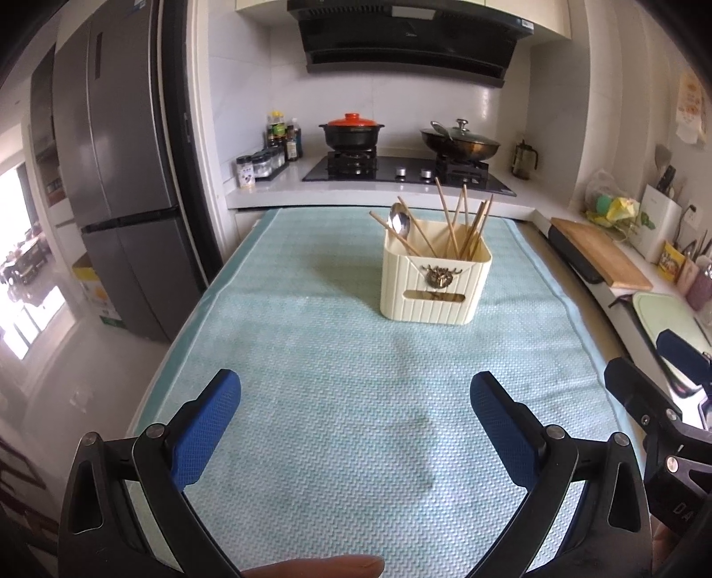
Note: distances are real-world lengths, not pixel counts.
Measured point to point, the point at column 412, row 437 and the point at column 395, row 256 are 23cm apart.
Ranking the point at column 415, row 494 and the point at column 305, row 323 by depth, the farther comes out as the point at column 305, row 323.
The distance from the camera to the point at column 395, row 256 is 37cm.
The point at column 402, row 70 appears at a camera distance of 87cm.
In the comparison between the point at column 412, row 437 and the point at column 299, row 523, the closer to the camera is the point at column 299, row 523.
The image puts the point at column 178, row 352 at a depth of 38cm.
